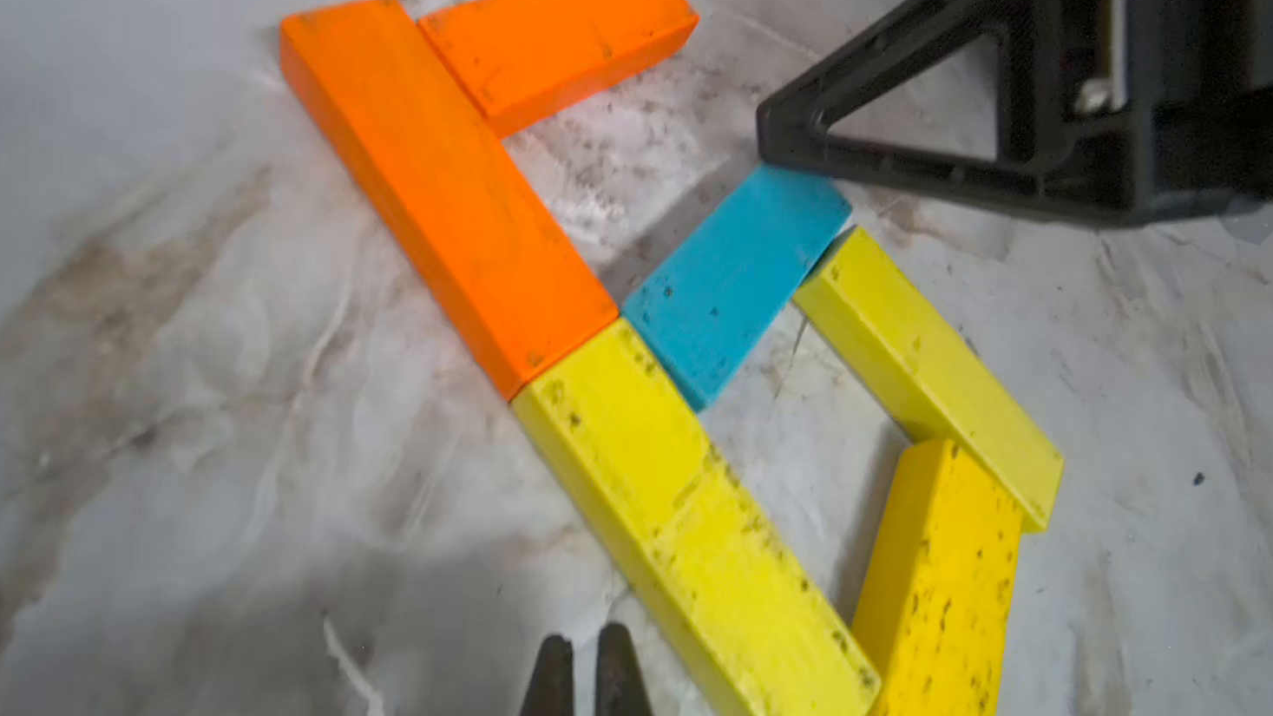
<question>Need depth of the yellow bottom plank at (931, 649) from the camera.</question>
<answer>12.8 centimetres</answer>
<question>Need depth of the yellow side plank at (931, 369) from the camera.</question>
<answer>16.4 centimetres</answer>
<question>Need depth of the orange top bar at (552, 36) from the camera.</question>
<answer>15.3 centimetres</answer>
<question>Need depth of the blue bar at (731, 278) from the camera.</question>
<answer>14.6 centimetres</answer>
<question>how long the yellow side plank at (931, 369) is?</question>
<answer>9.1 centimetres</answer>
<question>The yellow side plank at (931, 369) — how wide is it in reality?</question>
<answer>3.1 centimetres</answer>
